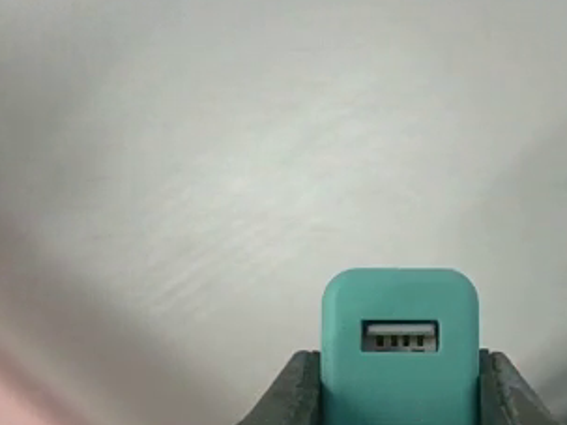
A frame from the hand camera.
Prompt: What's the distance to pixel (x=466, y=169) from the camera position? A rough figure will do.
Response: 25 centimetres

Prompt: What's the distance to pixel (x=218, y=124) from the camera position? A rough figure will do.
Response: 29 centimetres

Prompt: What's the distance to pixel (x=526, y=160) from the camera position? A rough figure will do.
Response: 24 centimetres

